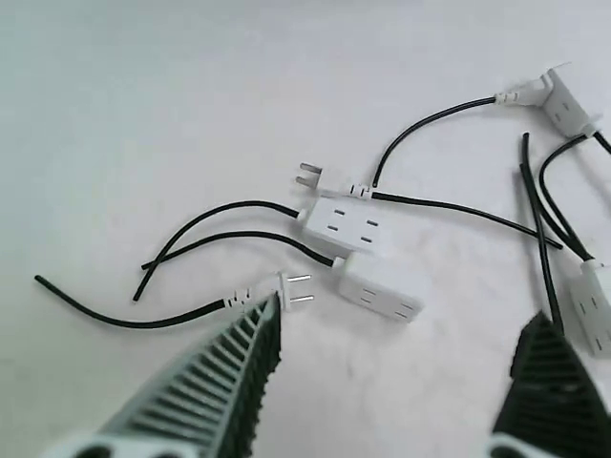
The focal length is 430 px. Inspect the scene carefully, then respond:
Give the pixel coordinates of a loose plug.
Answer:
[274, 285]

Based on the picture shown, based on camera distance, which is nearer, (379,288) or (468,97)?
(379,288)

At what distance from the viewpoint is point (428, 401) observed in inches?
8.96

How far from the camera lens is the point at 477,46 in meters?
0.312

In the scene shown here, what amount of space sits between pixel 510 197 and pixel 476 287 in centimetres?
6.3

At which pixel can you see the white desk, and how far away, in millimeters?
(143, 114), 296 millimeters

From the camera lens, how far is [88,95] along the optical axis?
0.299 metres

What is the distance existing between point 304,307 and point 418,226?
0.087m

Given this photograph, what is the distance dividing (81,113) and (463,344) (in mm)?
281

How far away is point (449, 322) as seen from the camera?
0.799 feet

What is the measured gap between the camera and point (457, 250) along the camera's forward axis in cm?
26.1

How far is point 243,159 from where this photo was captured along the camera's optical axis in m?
0.285

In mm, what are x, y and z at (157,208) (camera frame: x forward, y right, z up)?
(270, -86, 10)

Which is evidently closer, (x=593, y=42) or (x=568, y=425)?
(x=568, y=425)

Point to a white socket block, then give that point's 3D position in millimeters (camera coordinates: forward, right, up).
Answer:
[348, 222], at (249, 30, 1)

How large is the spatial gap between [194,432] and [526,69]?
1.064 ft

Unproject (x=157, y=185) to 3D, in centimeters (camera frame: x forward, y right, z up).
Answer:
(27.6, -8.8, 2.5)

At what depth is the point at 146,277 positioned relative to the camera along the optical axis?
0.817 feet

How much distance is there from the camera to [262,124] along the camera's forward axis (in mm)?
294

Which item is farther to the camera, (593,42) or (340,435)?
(593,42)
